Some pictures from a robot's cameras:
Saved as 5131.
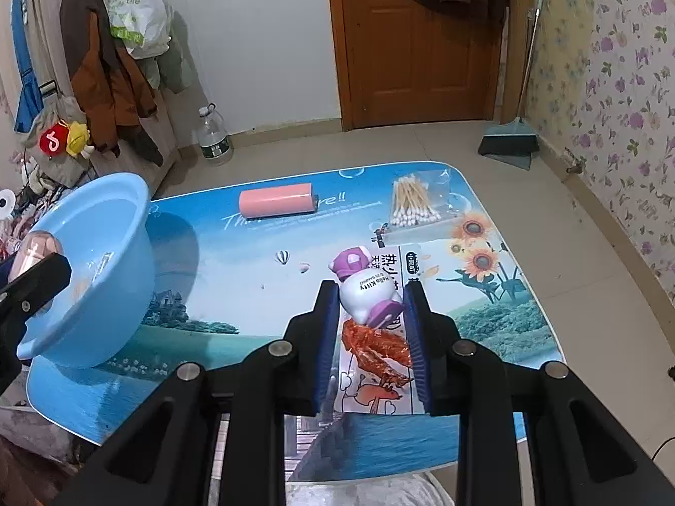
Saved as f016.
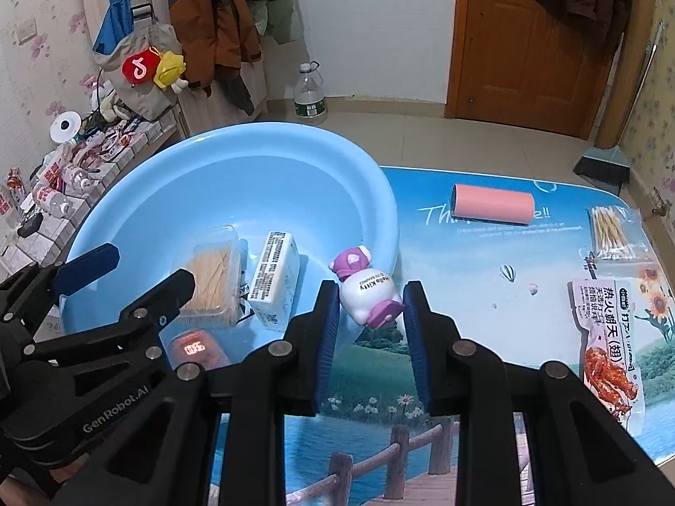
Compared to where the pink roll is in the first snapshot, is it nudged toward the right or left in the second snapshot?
right

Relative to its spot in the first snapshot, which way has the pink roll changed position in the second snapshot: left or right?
right

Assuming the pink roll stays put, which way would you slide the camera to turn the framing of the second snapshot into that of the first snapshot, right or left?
right

